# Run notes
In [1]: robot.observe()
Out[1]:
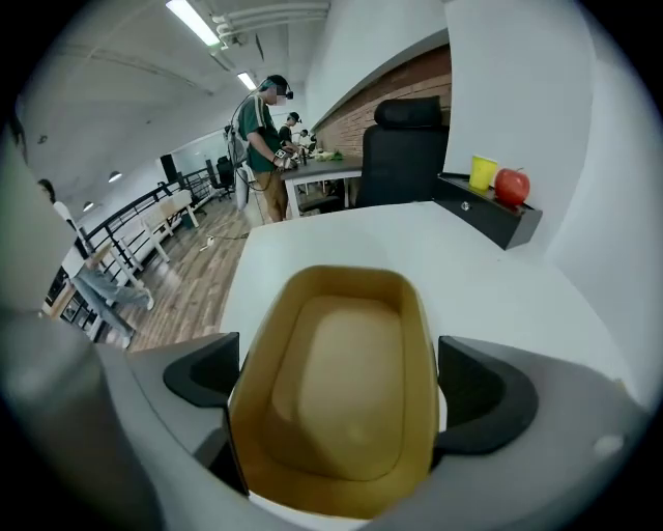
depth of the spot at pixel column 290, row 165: 1.118 m
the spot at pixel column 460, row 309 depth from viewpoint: 0.145 m
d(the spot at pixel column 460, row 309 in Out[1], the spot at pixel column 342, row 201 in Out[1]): 2.406 m
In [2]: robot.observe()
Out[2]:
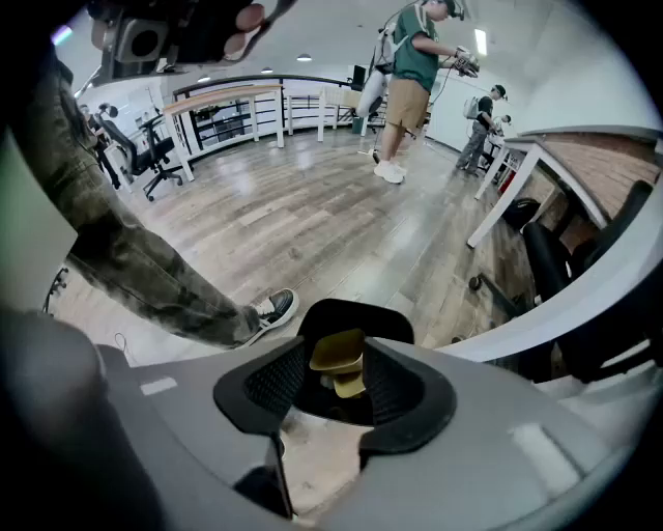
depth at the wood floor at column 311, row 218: 0.861 m
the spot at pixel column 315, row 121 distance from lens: 2.475 m
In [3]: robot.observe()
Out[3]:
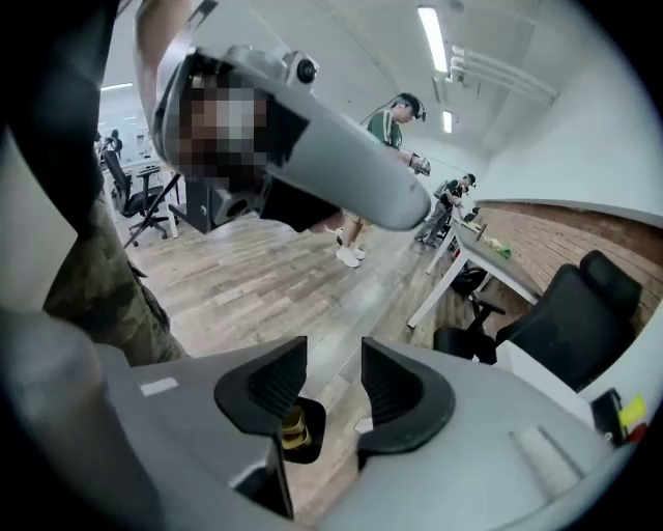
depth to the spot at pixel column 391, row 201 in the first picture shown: 0.741 m
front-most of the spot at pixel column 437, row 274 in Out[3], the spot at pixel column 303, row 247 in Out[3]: the spot at pixel column 303, row 247 in Out[3]
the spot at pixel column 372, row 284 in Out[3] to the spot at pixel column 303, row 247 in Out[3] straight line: 0.846 m
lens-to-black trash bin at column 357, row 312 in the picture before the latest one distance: 0.323 m
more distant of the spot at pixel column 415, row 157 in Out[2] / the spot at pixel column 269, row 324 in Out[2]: the spot at pixel column 415, row 157 in Out[2]
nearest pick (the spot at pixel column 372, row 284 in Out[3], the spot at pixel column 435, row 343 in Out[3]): the spot at pixel column 435, row 343 in Out[3]
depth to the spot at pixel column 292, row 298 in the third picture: 1.111 m
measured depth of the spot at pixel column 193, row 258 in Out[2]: 0.632 m
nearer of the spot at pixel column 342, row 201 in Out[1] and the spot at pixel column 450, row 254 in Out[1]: the spot at pixel column 450, row 254 in Out[1]
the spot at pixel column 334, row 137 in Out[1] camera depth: 2.255 m
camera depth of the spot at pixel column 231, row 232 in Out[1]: 2.084 m
